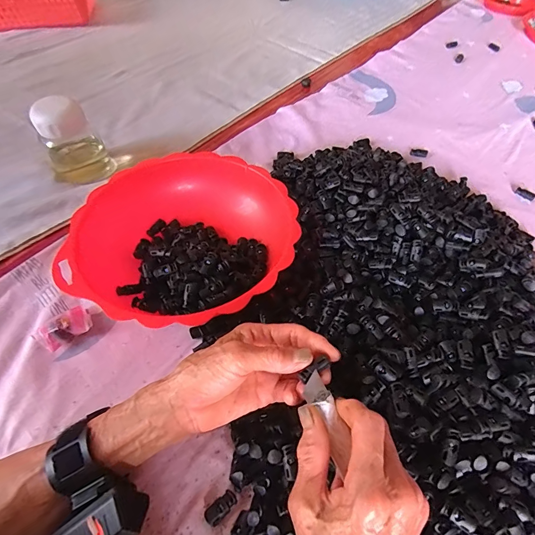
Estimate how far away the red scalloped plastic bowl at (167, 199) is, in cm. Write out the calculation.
Edge pixels: (54, 256), (294, 254)
Actual span ~ 28.2 cm
Apparent span = sqrt((294 - 54)**2 + (256 - 254)**2) = 240 px
Focal length ~ 350 px
Depth = focal length * actual span / apparent span = 350 * 28.2 / 240 = 41.1 cm
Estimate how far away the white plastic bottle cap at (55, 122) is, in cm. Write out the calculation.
Edge pixels: (29, 119), (87, 119)
Actual span ~ 7.7 cm
Apparent span = 87 - 29 = 58 px
Depth = focal length * actual span / apparent span = 350 * 7.7 / 58 = 46.5 cm
